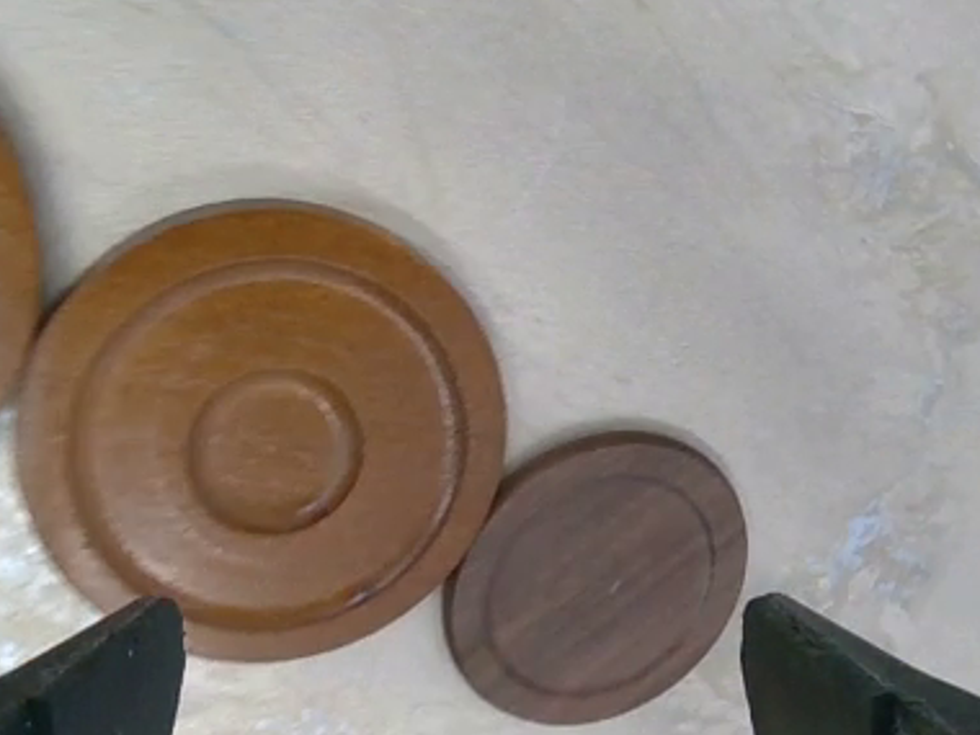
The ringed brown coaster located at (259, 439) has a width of four inches.
